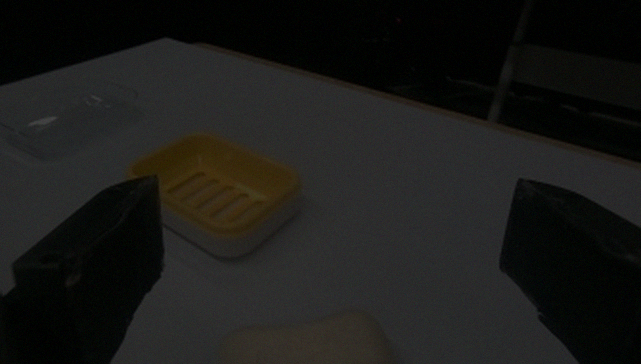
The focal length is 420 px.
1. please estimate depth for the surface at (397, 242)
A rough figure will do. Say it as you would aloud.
three hundred twenty-six millimetres
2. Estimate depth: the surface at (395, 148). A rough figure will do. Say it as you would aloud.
four hundred forty-six millimetres
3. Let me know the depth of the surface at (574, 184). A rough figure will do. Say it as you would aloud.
four hundred five millimetres
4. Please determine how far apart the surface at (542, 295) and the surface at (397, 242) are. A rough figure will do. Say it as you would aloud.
two hundred forty-one millimetres
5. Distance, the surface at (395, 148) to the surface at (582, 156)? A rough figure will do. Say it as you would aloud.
one hundred ninety-four millimetres
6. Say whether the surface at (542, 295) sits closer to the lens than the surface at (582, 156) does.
yes
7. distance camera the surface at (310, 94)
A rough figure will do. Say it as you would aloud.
five hundred fifty-six millimetres
